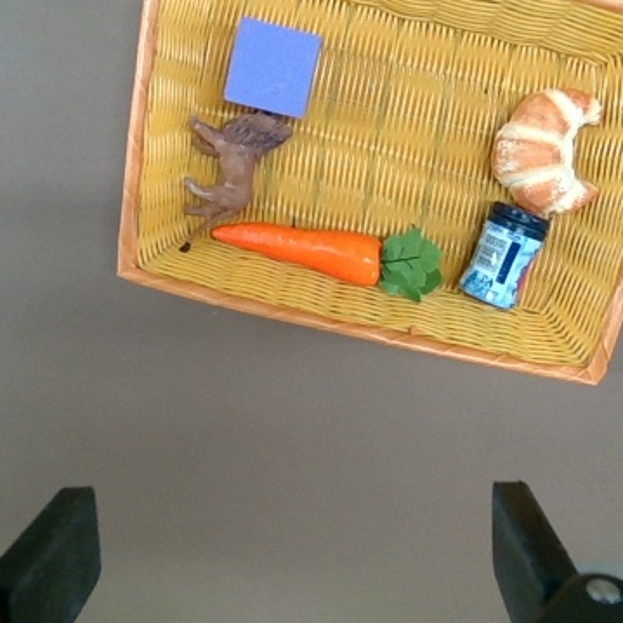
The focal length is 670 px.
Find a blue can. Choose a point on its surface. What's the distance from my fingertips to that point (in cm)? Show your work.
Where the fingertips would meet: at (297, 493), depth ≈ 16.4 cm
Blue can: at (514, 233), depth ≈ 52.0 cm
Forward = object depth - fingertip depth = 52.0 - 16.4 = 35.6 cm
Right of the fingertips ≈ 14.4 cm
Down from the fingertips ≈ -7.2 cm
Straight-line distance = √(forward² + right² + down²) = √(35.6² + 14.4² + (-7.2)²) = 39.1 cm
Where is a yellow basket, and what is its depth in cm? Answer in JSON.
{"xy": [436, 39], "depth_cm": 53.7}
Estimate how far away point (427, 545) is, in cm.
61.5
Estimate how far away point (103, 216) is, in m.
0.575
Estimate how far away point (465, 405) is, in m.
0.592
